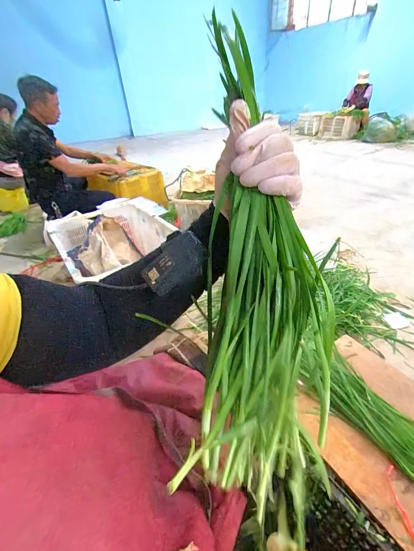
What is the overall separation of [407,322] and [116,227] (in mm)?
1364

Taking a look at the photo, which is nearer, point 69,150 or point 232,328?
point 232,328

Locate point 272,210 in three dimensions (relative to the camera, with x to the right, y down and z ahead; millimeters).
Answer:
(65, -64, 249)

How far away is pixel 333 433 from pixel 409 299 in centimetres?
97.9

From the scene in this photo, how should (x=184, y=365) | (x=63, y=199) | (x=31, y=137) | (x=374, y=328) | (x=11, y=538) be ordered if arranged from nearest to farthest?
(x=11, y=538), (x=184, y=365), (x=374, y=328), (x=31, y=137), (x=63, y=199)

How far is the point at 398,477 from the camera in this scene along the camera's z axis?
0.45 m

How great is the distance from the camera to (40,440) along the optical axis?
0.19m

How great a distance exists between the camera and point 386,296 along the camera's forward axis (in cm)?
118.0

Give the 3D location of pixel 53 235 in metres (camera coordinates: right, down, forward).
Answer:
(-0.698, -0.188, 1.225)

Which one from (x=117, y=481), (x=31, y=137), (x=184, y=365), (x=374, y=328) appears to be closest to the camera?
(x=117, y=481)

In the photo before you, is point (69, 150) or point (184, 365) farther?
point (69, 150)

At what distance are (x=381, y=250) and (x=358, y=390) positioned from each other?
1237 mm

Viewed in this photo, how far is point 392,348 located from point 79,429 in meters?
1.14

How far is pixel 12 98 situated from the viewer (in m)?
2.01

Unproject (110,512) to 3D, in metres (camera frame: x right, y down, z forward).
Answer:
(-0.076, 0.188, 0.209)

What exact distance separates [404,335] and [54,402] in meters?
1.24

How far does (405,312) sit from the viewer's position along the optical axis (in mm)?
1091

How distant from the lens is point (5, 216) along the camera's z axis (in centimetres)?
230.8

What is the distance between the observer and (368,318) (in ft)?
3.48

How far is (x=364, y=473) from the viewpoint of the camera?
46.0cm

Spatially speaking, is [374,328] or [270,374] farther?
[374,328]

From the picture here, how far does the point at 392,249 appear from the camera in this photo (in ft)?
4.86

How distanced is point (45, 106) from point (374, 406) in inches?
86.63
